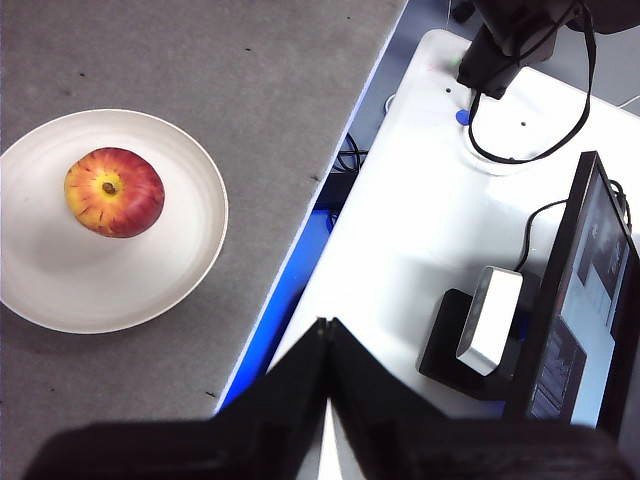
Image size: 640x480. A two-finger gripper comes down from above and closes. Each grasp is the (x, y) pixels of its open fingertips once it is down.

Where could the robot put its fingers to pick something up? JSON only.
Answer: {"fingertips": [[557, 126], [579, 142]]}

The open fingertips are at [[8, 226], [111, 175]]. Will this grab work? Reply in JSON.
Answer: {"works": false, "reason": "finger_hits_object"}

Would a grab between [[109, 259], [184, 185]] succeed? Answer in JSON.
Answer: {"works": false, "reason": "slips"}

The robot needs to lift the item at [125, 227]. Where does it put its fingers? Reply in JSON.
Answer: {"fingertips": [[67, 224], [168, 170]]}

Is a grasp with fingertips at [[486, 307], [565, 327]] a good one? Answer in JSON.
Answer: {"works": false, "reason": "finger_hits_object"}

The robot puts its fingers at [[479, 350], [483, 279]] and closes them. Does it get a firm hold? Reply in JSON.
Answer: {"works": false, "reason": "too_narrow"}

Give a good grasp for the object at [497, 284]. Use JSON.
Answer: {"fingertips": [[447, 302], [515, 325]]}

